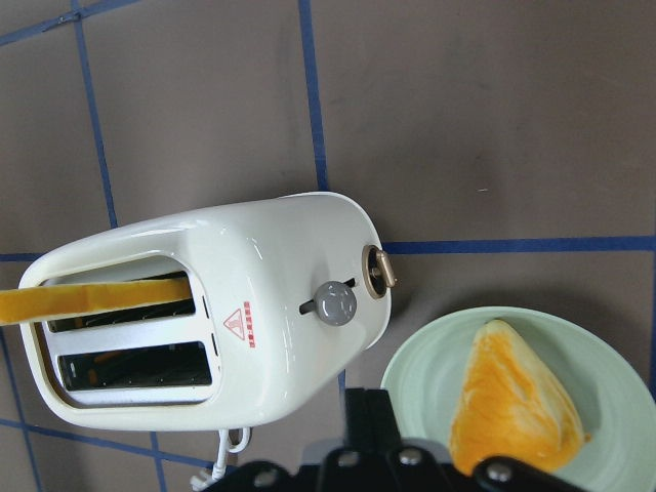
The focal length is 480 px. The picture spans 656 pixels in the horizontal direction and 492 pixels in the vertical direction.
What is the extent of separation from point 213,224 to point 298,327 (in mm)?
71

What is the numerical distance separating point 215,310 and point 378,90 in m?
0.210

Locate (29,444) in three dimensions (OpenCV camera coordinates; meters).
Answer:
(-0.420, 0.277, 0.661)

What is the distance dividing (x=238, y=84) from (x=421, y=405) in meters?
0.314

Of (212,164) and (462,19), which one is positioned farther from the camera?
(212,164)

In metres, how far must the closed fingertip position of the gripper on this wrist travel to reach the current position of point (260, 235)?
0.122

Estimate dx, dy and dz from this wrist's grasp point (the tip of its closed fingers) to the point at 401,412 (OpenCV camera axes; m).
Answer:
(0.049, 0.084, 0.245)

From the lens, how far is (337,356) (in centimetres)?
28.8

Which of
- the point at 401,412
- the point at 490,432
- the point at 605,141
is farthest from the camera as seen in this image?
the point at 401,412

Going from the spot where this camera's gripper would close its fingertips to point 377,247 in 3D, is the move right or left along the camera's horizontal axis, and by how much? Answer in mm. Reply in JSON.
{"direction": "right", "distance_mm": 23}

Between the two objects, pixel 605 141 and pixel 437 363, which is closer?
pixel 605 141

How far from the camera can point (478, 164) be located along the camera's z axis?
0.346 m

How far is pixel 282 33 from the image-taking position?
0.383 meters

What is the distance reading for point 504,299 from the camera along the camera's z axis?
0.360 m

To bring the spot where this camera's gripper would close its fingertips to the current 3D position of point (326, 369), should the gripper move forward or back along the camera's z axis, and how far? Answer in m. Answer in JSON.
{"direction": "forward", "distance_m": 0.115}

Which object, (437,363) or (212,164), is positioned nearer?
(437,363)

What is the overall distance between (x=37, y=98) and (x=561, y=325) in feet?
1.790

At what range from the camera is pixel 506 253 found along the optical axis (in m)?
0.352

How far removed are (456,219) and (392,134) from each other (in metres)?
0.082

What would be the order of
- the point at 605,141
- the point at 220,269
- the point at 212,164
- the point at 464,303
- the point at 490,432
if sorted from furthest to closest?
the point at 212,164, the point at 464,303, the point at 490,432, the point at 605,141, the point at 220,269

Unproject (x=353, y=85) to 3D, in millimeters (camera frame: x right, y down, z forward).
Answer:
(18, -124, 370)

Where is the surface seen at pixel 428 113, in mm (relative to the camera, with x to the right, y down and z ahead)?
(73, -98, 352)

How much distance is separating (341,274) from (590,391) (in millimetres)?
208

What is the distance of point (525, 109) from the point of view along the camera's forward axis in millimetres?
327

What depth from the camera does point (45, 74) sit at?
1.618 ft

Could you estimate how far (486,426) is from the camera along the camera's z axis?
1.102 ft

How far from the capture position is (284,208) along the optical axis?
0.291 metres
